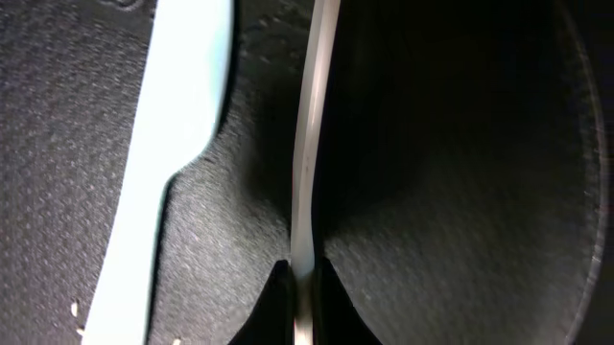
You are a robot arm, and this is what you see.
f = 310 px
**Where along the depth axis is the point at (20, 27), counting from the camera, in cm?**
8.5 centimeters.

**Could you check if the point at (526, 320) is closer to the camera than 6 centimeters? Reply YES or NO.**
NO.

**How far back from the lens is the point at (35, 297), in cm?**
11.1 centimeters.

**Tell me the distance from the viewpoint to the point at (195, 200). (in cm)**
10.2 centimeters.

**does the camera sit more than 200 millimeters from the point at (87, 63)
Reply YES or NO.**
NO.

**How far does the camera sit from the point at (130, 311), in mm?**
113 millimeters.

